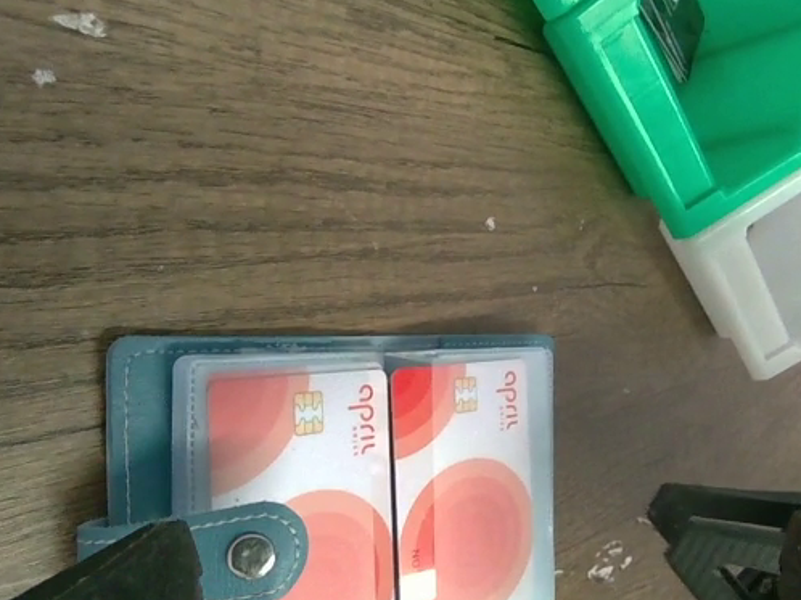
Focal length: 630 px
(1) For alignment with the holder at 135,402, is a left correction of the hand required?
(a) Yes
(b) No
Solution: (a) Yes
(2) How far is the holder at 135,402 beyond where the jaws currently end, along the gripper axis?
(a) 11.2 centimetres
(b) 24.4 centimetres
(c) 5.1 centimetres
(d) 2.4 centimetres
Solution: (c) 5.1 centimetres
